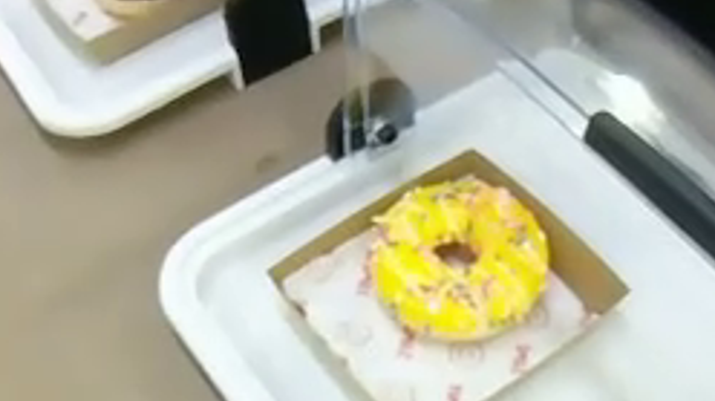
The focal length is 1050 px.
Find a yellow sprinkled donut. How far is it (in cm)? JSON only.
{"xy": [459, 252], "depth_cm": 55.1}
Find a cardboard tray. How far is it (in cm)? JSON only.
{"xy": [580, 266], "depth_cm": 55.0}
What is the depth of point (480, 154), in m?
0.577
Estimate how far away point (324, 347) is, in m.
0.542
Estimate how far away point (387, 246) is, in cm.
54.7
